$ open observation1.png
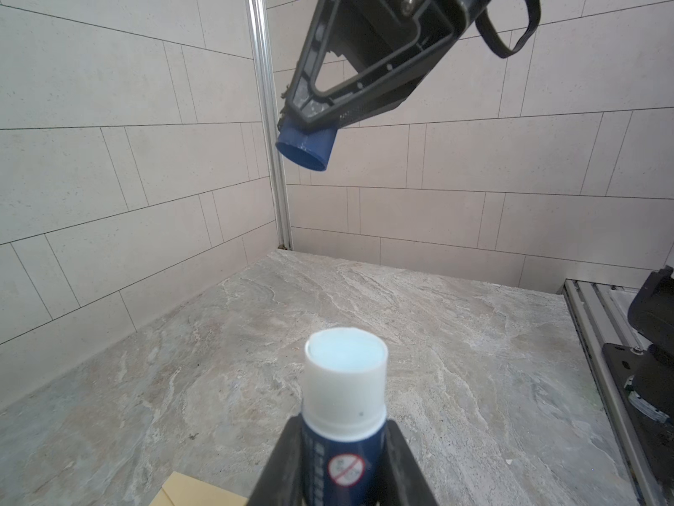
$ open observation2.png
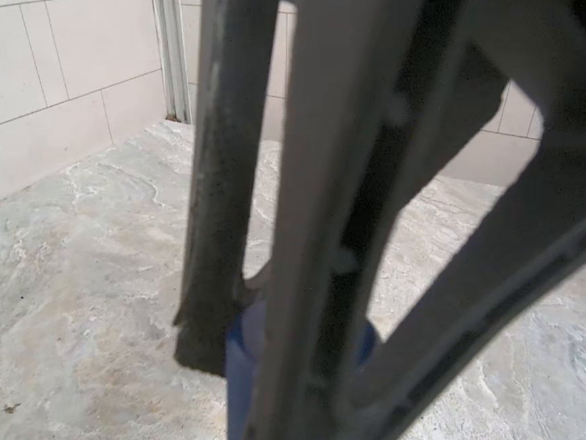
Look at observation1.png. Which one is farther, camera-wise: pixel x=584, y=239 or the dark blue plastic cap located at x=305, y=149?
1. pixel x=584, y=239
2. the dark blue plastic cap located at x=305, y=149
1
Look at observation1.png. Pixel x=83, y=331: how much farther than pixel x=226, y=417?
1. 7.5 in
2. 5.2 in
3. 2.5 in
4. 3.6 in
2
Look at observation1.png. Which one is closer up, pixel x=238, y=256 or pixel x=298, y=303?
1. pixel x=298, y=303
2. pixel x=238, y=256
1
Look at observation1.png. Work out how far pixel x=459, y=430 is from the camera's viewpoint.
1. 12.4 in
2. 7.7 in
1
